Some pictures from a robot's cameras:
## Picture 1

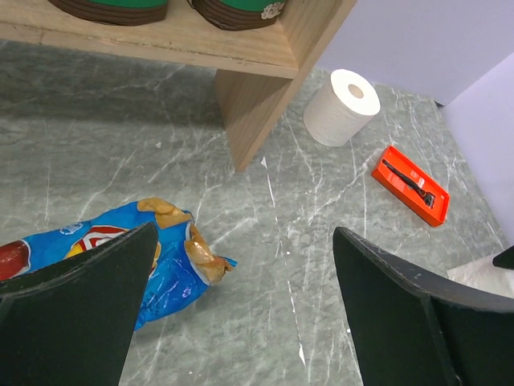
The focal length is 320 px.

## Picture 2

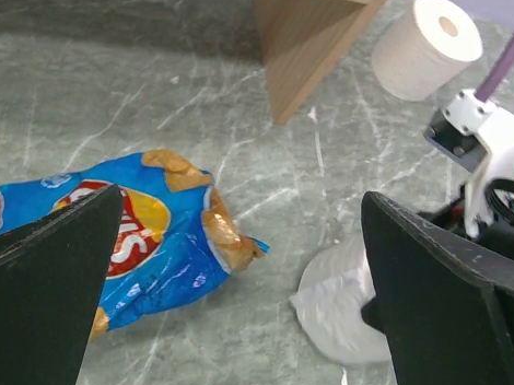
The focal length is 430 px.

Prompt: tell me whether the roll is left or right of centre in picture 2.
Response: right

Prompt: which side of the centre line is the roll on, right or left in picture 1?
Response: right

